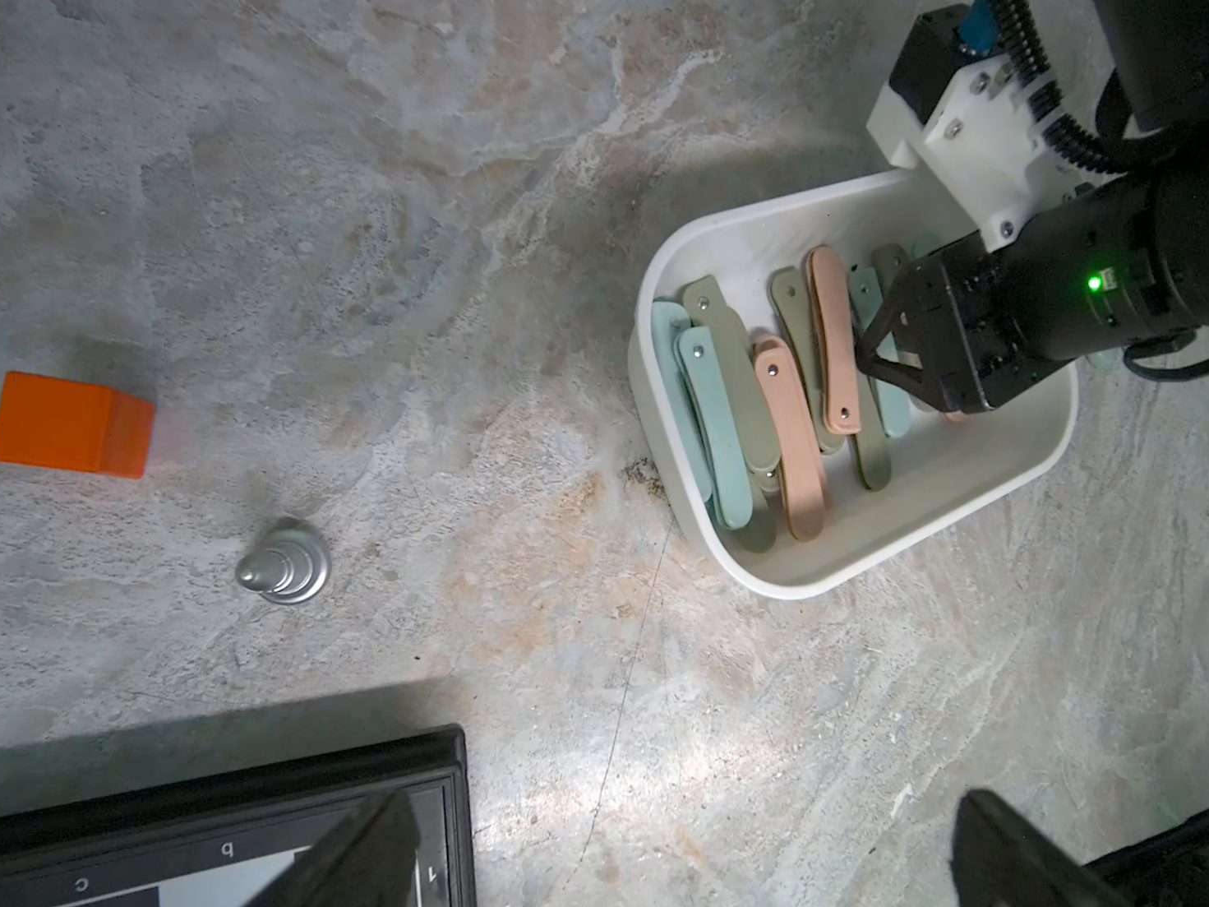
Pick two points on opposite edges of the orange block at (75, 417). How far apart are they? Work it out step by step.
Real span ≈ 2.8 cm
Edge pixels: (66, 469), (81, 383)
Span in pixels = √((81 - 66)² + (469 - 383)²) = 87 px
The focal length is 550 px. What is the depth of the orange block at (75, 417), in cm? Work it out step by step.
Depth = focal length · real span / span in pixels = 550 · 2.8 / 87 = 17.7 cm
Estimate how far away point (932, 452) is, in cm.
34.8
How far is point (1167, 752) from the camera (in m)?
0.426
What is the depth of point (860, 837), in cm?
32.8
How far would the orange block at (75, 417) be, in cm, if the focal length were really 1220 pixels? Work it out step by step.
Depth = focal length · real span / span in pixels = 1220 · 2.8 / 87 = 39.3 cm
